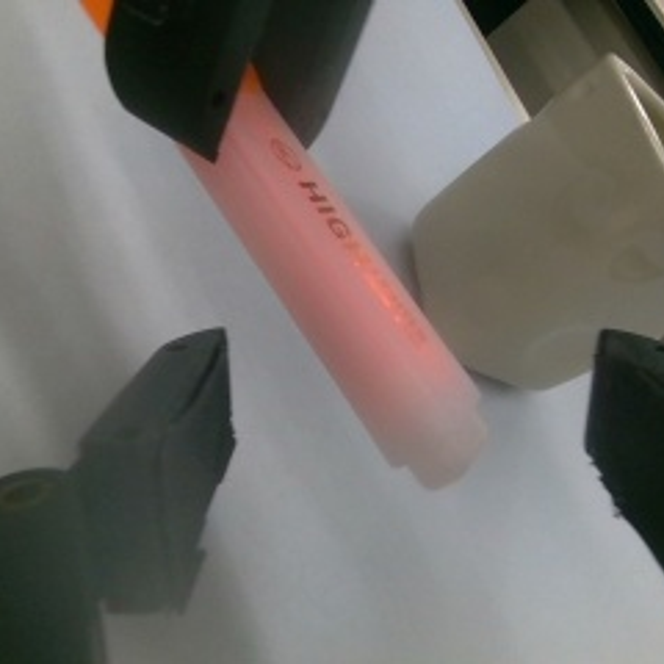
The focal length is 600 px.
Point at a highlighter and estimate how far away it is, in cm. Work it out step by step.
Location: (402, 380)
Edge pixels: (292, 313), (379, 255)
Apparent size = √((379 − 292)² + (313 − 255)²) = 105 px
True size ≈ 1.9 cm
Distance = focal length × true size ÷ apparent size = 600 × 1.9 ÷ 105 = 10.9 cm
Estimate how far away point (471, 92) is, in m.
0.425
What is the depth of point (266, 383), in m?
0.180
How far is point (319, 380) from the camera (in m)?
0.195
